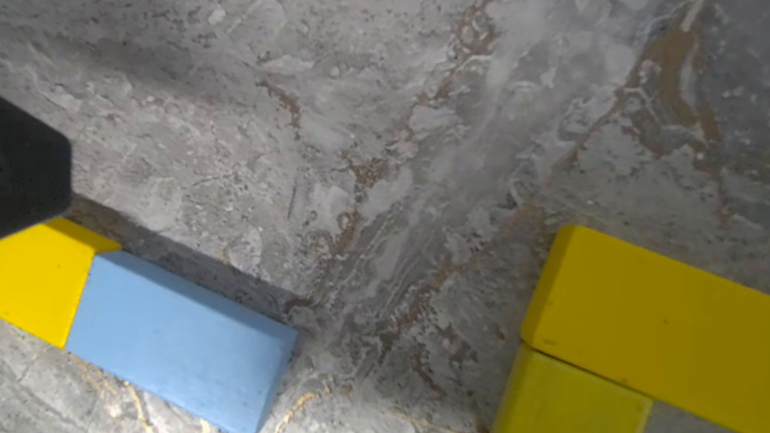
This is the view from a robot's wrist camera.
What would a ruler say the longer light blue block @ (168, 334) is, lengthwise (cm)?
roughly 6.0 centimeters
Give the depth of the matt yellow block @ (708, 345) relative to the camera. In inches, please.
roughly 4.8 inches
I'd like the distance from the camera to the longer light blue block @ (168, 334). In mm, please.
roughly 146 millimeters
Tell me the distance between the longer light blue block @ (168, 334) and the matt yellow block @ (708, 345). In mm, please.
roughly 134 millimeters
